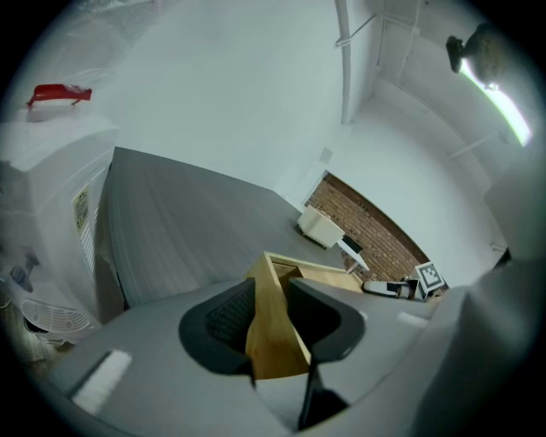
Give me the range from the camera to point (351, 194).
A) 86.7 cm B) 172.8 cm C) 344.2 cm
B) 172.8 cm
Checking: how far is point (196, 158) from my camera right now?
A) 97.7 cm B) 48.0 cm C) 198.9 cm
B) 48.0 cm
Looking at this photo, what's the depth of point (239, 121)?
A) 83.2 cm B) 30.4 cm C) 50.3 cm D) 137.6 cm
C) 50.3 cm
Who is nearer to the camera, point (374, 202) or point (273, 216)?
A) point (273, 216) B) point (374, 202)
A) point (273, 216)
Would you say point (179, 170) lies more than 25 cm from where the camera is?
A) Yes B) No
A) Yes
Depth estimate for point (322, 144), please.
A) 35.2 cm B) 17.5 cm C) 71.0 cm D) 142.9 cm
D) 142.9 cm
